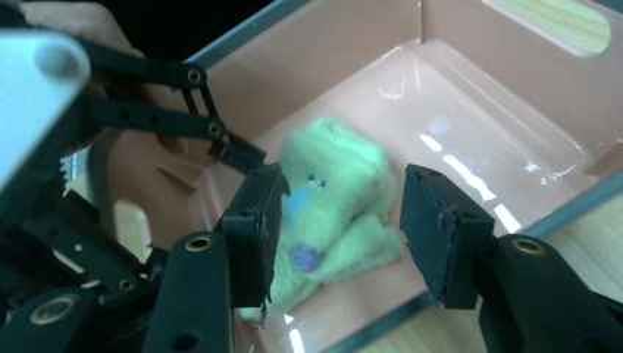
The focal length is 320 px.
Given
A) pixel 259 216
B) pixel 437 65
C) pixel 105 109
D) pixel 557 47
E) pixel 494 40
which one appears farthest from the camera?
pixel 437 65

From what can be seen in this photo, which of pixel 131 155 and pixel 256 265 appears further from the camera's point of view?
pixel 131 155

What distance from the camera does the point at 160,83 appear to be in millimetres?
106

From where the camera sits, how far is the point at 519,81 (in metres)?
0.205

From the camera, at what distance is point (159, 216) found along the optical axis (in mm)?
222

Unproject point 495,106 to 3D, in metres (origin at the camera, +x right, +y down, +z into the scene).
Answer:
(0.126, -0.047, 0.216)

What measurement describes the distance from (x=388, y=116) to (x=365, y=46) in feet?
0.202

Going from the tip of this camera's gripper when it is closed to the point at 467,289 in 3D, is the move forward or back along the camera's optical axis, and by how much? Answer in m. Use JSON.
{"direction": "back", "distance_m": 0.038}

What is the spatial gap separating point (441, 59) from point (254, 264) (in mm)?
236

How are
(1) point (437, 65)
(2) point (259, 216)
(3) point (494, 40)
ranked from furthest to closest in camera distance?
(1) point (437, 65), (3) point (494, 40), (2) point (259, 216)

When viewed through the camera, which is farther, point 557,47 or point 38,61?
point 557,47

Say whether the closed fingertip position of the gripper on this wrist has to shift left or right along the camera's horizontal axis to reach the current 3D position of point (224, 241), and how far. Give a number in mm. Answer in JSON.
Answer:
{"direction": "left", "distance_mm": 28}

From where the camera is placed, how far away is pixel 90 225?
109mm

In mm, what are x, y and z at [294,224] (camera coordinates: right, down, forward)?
(-9, 27, 179)

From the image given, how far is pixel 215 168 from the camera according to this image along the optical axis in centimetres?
27.3

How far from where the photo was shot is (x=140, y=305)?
0.064 m

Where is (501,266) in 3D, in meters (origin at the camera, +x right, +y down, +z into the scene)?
(0.038, 0.018, 0.064)

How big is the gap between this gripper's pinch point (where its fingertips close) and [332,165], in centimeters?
6.8

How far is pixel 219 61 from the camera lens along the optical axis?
8.40 inches

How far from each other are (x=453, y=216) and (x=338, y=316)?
138 mm

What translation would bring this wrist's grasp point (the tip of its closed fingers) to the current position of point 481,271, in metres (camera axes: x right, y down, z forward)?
(0.028, 0.014, -0.043)

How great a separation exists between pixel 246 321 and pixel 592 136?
231 millimetres

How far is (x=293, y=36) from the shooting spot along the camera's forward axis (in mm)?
222

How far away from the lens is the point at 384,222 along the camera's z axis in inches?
7.03

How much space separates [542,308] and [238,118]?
0.230 m

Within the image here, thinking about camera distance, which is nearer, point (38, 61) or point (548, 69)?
point (38, 61)

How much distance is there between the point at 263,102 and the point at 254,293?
0.195m
